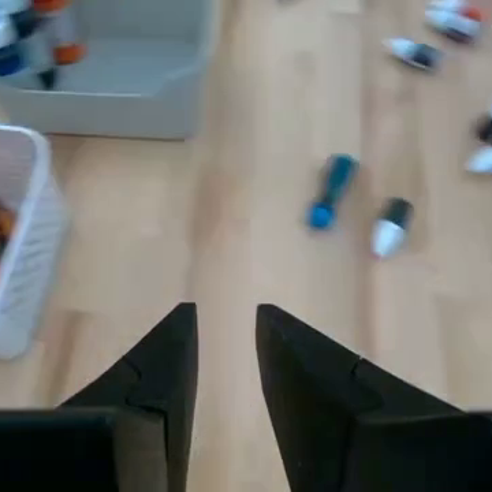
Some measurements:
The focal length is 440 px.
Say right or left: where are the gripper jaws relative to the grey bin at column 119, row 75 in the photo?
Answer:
right
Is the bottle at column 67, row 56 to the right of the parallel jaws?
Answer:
no
